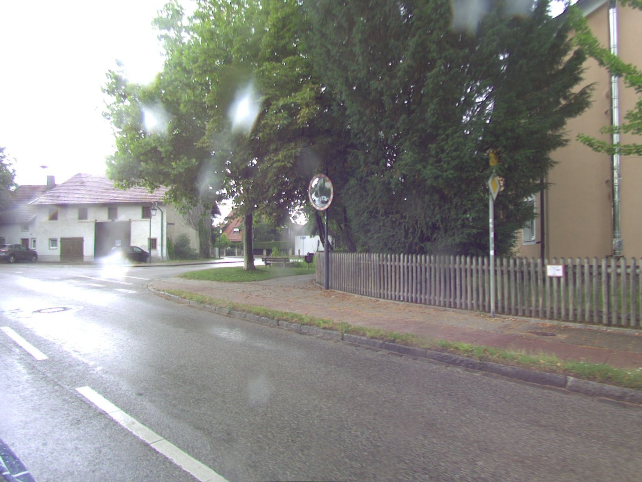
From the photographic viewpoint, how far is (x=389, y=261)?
29.8ft

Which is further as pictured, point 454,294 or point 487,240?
point 454,294

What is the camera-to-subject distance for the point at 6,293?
12.7m

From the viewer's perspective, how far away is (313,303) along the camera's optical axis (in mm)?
8971

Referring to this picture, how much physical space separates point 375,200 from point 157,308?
5.55 meters

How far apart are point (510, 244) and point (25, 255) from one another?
1542 inches

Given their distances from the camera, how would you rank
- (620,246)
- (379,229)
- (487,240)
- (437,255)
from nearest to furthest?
(487,240) < (437,255) < (379,229) < (620,246)

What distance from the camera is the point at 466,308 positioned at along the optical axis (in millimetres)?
7647

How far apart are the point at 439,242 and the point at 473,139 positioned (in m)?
2.23

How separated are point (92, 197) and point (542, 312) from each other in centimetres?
3919

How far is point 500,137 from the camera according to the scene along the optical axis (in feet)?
23.8

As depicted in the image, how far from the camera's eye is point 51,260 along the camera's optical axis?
1441 inches

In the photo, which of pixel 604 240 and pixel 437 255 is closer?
pixel 437 255

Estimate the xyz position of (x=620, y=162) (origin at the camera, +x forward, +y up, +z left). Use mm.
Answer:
(11280, 2073, -8183)

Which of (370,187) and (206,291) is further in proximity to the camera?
(206,291)

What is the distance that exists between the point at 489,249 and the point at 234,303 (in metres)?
5.46

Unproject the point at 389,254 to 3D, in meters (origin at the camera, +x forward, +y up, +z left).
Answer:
(9.21, -0.29, -1.56)

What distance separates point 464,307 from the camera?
25.6 ft

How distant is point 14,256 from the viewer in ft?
106

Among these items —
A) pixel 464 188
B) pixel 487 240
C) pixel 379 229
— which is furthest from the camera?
pixel 379 229

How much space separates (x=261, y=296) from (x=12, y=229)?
1531 inches

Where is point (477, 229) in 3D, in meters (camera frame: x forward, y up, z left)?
(8.45, 0.24, -3.24)

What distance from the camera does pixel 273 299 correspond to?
9896 millimetres
